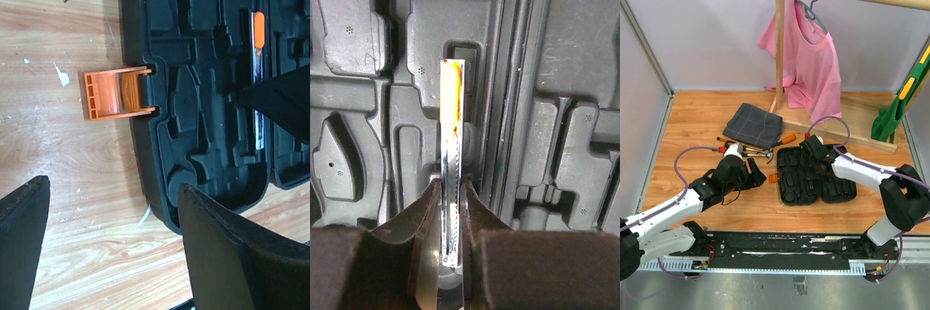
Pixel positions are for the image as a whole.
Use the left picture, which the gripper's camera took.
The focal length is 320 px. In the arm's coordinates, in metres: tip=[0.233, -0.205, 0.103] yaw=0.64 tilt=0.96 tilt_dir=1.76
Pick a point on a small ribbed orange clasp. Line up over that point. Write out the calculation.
Small ribbed orange clasp: at (117, 91)
Where the gripper would land: (46, 168)
Error right in the image: about 0.052 m
Error up in the image: about 0.058 m
Image right, in the arm's axes = (cos(yaw), sin(yaw)) = (cos(0.64), sin(0.64)) = (0.802, 0.597)
Image up, in the arm's axes = (-sin(yaw), cos(yaw)) = (-0.597, 0.802)
Move = error right * image right + error up * image up = 0.052 * (0.802, 0.597) + 0.058 * (-0.597, 0.802) = (0.007, 0.078) m
Target = tip + move = (0.233, -0.205) + (0.007, 0.078) = (0.240, -0.127) m
Distance to move = sqrt(0.007^2 + 0.078^2) = 0.078 m
Lined up before the move (within 0.02 m)? 0.078 >= 0.02, so no
